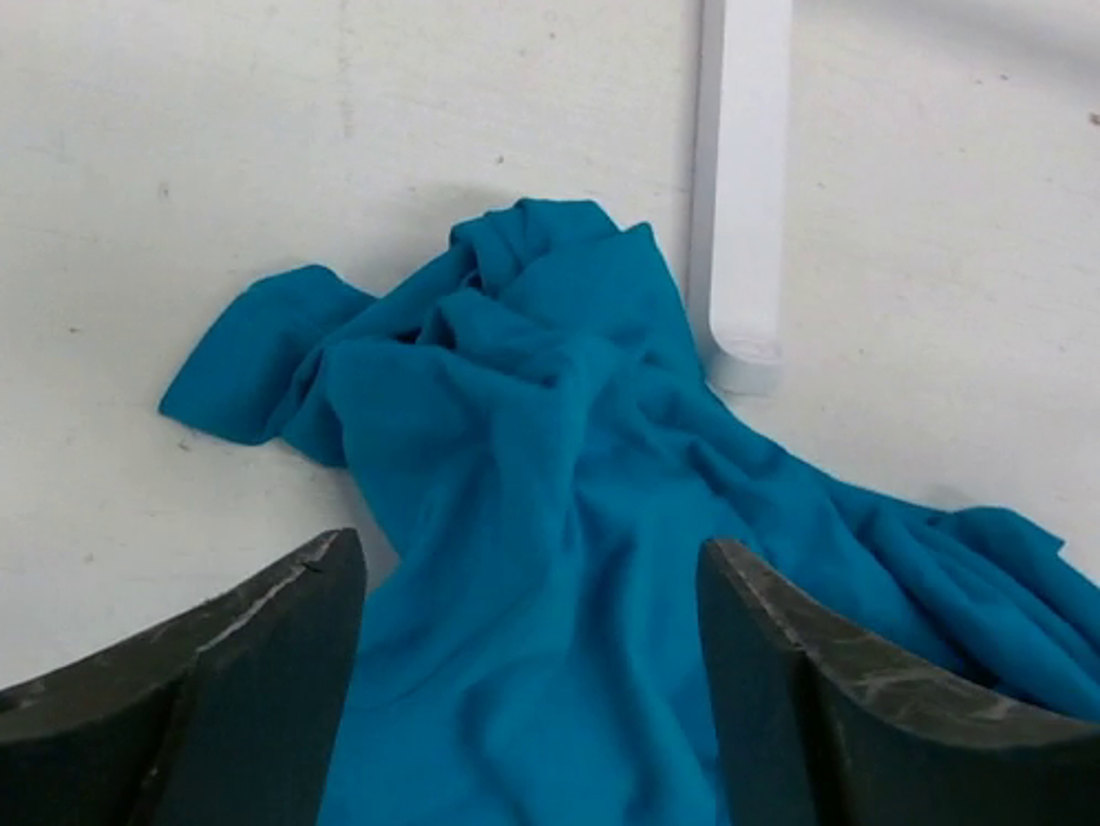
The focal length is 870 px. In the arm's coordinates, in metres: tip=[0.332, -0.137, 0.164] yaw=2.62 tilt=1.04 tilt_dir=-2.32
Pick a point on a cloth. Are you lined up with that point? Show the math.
Cloth: at (522, 811)
Spot straight below the gripper: (407, 552)
Gap right in the image ≈ 0.040 m
Gap up in the image ≈ -0.080 m
Image right, in the arm's axes = (cos(yaw), sin(yaw)) = (cos(2.62), sin(2.62)) = (-0.867, 0.498)
Image up, in the arm's axes = (-sin(yaw), cos(yaw)) = (-0.498, -0.867)
Move = gap right * image right + gap up * image up = 0.040 * (-0.867, 0.498) + (-0.080) * (-0.498, -0.867) = (0.005, 0.089) m
Goal = tip + move = (0.332, -0.137) + (0.005, 0.089) = (0.337, -0.048) m
Length of the move = sqrt(0.005^2 + 0.089^2) = 0.089 m
Lined up (within 0.02 m)? 0.089 >= 0.02, so no
